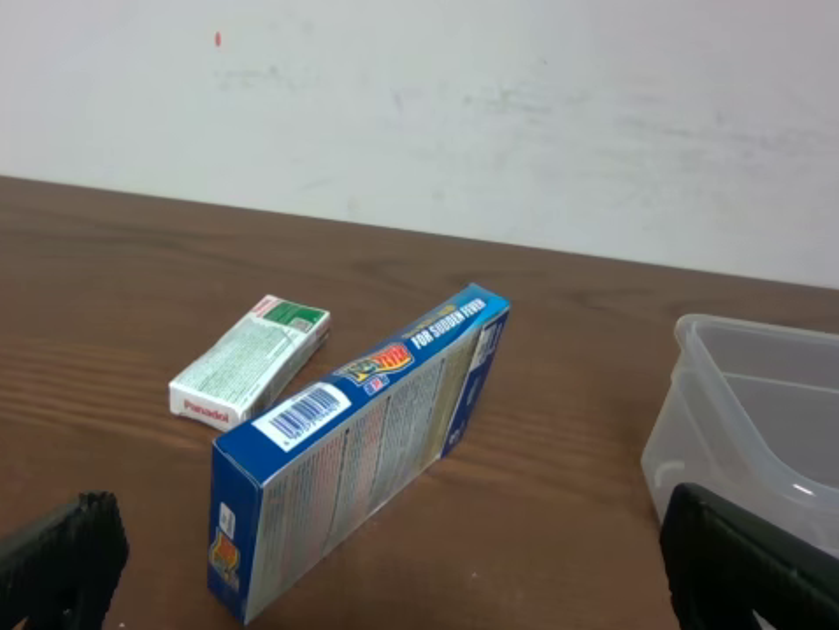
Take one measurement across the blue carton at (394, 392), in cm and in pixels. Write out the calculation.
True size ≈ 17.8 cm
Edges: (209, 550), (502, 301)
Size in the image = √((502 - 209)² + (550 - 301)²) = 385 px
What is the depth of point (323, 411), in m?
0.212
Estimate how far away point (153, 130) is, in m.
0.590
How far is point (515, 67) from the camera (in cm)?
53.0
